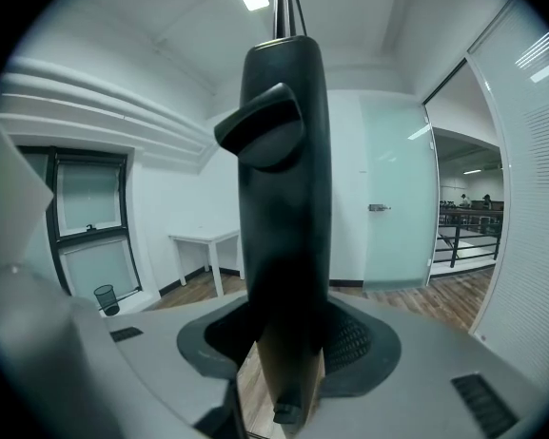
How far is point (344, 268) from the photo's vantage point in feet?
5.244

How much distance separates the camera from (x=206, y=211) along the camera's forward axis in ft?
7.137

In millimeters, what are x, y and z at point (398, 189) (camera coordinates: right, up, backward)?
(1374, 343, -1264)

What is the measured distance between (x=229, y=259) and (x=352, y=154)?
7.247 feet

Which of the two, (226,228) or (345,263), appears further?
(226,228)

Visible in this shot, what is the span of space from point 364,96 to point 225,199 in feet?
7.607

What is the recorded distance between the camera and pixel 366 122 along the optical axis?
129.2 cm

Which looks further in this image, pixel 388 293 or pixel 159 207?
pixel 159 207

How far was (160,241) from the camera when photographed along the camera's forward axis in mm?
1613

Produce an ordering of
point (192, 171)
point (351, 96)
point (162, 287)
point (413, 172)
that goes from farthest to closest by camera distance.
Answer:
point (192, 171) > point (162, 287) > point (351, 96) > point (413, 172)

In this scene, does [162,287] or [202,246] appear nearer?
[162,287]

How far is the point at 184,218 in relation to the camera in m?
1.974

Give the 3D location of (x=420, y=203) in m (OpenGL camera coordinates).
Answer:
(1.647, 0.186, -1.172)

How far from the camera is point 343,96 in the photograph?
4.405 feet

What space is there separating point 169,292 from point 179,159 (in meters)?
1.872

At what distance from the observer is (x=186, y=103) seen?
1.665 m

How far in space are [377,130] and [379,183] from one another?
63.9cm

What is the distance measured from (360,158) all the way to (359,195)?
16.84 inches

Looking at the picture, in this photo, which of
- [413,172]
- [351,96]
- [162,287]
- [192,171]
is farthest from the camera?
[192,171]

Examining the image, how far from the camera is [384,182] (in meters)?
1.316

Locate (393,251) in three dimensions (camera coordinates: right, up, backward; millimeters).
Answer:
(1394, -379, -1354)

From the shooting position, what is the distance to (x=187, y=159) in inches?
77.79

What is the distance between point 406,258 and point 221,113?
10.979 feet
